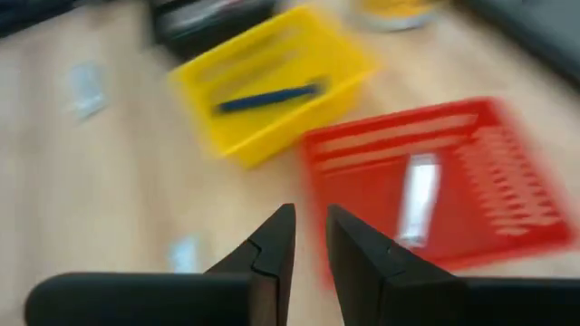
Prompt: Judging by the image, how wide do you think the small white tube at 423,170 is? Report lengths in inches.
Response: 1.0 in

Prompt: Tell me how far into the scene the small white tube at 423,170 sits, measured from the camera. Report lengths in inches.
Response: 9.6 in

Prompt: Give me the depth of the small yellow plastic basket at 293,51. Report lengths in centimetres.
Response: 31.7 cm

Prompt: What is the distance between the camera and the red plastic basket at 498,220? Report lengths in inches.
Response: 8.7 in

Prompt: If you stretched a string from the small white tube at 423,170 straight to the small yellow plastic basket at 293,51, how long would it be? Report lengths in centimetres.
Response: 18.3 cm

